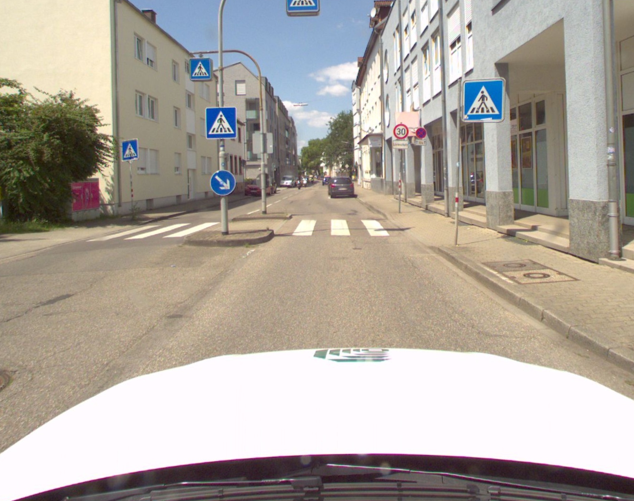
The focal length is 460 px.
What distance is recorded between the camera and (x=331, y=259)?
28.2 feet

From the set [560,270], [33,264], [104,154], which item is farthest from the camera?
[104,154]

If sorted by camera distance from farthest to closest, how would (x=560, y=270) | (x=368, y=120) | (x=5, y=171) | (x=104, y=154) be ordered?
(x=368, y=120)
(x=104, y=154)
(x=5, y=171)
(x=560, y=270)

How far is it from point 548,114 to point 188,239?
9.23 metres

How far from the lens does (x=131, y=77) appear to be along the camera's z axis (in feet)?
69.9

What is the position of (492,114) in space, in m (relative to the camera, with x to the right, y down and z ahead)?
(3.35, -2.54, 8.35)

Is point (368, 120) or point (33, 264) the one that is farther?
point (368, 120)

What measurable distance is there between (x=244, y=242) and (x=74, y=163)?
9.61 m

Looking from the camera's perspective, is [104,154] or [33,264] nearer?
[33,264]

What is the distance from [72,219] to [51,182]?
1.65 meters

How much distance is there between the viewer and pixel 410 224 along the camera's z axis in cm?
1432

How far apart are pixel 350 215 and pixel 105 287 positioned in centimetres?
1175

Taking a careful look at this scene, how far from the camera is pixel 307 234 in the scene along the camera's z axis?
489 inches

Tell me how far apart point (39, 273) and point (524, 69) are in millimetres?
10950

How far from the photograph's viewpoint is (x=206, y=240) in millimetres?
10629

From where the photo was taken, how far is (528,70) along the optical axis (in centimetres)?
1029

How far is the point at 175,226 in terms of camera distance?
606 inches

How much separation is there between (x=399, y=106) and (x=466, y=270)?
18577mm

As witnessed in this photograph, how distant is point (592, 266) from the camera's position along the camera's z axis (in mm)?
6498

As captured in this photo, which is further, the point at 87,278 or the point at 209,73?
the point at 209,73

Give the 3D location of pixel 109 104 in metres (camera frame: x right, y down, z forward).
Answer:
(-8.82, -6.15, 19.53)

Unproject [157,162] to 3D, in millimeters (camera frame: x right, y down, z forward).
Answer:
(-8584, -4747, 25080)

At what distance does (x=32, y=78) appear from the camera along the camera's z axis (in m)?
19.5
